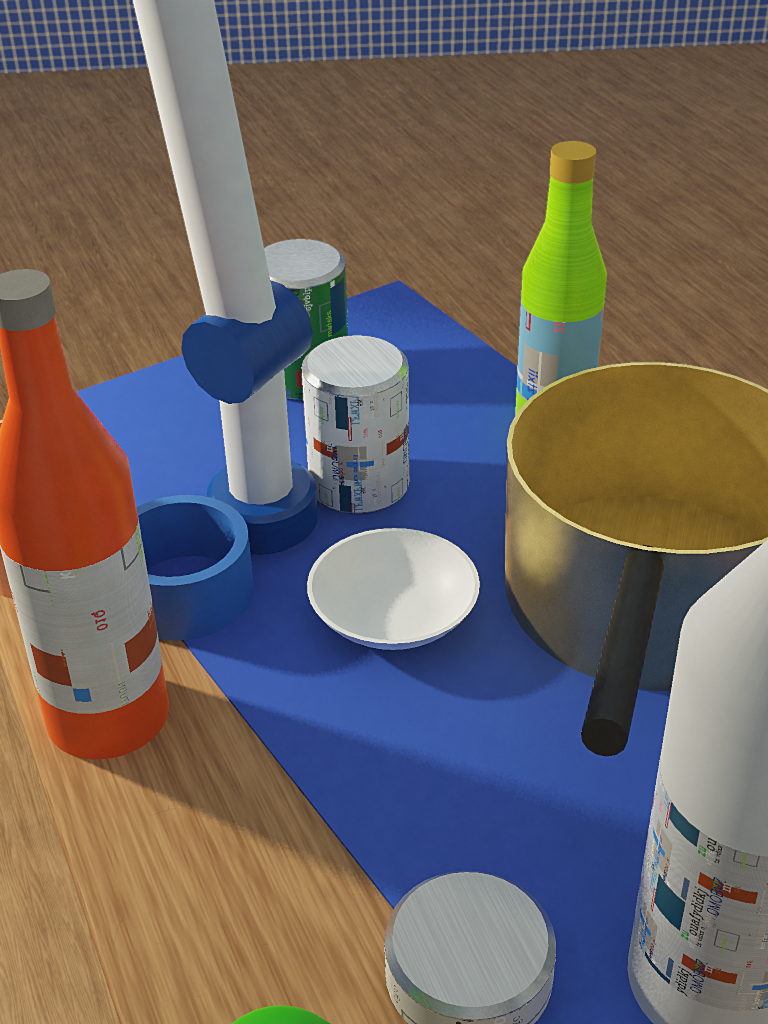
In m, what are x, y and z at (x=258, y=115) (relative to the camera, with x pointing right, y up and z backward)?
(-0.324, 1.025, -3.575)

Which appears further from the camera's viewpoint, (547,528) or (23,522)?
(547,528)

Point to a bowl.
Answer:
[393,587]

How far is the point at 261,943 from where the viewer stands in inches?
28.63

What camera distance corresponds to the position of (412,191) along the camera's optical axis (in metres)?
3.22

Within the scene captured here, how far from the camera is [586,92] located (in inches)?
143.87

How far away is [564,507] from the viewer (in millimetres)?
994

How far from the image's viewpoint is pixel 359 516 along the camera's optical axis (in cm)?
99.9

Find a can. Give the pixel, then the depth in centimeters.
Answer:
[357,423], 94.5 centimeters

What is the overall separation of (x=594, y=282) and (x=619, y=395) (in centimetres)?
8.5

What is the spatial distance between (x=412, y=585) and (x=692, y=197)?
2462mm

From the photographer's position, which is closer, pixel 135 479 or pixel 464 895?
pixel 464 895

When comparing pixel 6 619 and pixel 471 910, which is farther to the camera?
pixel 6 619

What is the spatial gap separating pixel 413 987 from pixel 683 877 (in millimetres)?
147

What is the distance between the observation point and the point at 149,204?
125.59 inches

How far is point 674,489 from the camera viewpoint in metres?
0.99

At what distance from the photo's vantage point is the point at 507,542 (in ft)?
2.95

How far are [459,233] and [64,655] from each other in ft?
7.90

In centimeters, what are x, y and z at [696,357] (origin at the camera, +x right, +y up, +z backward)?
(59.8, 29.5, -264.6)
